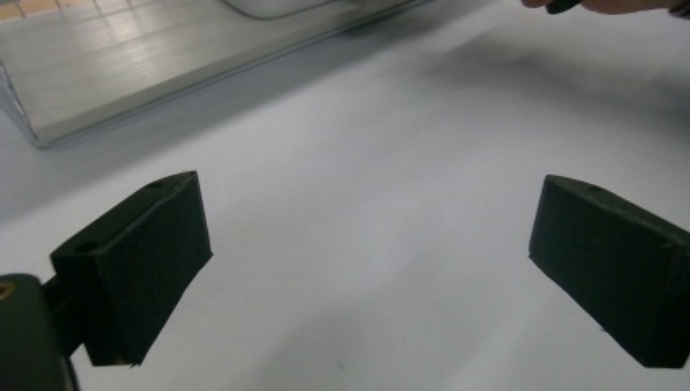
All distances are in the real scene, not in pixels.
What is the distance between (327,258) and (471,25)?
260 millimetres

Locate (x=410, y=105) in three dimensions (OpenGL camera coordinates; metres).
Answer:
(0.045, 0.062, -0.240)

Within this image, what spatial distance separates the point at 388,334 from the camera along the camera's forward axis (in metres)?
0.142

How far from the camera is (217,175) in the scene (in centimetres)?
19.6

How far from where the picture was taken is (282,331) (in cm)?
14.3

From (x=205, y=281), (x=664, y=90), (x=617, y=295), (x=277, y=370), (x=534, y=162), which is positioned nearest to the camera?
(x=617, y=295)

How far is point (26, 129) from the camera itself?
19.9cm

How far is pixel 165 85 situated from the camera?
0.228 m

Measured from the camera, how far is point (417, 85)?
0.255 metres

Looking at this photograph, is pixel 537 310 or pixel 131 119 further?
pixel 131 119

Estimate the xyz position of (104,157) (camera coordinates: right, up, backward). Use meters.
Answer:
(-0.139, 0.022, -0.203)

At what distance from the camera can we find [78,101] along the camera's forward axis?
21.2cm

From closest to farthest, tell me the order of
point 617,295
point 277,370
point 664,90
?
1. point 617,295
2. point 277,370
3. point 664,90

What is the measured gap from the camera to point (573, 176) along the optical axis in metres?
0.200

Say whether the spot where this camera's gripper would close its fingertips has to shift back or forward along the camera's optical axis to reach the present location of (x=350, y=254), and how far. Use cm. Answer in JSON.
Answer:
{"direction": "forward", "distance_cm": 5.4}

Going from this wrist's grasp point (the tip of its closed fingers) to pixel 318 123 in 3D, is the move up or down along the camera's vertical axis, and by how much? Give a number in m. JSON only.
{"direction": "up", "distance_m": 0.048}

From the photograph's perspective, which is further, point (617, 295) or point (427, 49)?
point (427, 49)

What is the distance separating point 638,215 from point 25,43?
1.189 ft

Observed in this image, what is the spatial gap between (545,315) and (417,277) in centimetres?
5.5

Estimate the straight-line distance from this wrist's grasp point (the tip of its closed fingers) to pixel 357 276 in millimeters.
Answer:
58

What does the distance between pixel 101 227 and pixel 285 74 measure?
216 millimetres

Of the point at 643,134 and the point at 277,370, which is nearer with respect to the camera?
the point at 277,370

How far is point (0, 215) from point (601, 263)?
0.248 metres

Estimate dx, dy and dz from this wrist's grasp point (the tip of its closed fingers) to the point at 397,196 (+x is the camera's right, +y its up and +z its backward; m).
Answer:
(0.018, 0.002, -0.077)

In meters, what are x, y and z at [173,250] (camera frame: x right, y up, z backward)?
(-0.038, -0.012, -0.078)

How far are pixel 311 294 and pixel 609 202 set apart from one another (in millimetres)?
113

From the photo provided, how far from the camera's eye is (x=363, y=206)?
0.184m
